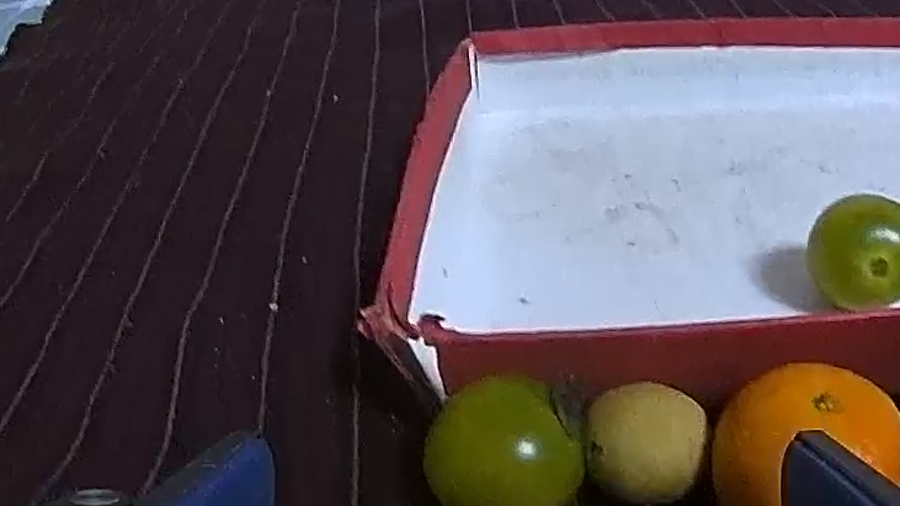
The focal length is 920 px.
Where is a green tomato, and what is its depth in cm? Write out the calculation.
Location: (501, 449)
Edge pixels: (424, 451), (585, 451)
Span in pixels = 585 - 424 = 161 px
True span: about 3.4 cm
Distance = focal length * true span / span in pixels = 920 * 3.4 / 161 = 19.4 cm
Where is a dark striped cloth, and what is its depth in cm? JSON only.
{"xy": [107, 203], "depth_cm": 33.2}
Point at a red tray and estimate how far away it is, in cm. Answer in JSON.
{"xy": [784, 351], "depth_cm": 20.1}
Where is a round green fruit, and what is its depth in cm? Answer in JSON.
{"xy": [867, 253], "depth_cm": 23.9}
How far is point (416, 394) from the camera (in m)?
0.21
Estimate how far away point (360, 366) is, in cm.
24.3
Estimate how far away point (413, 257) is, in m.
0.24
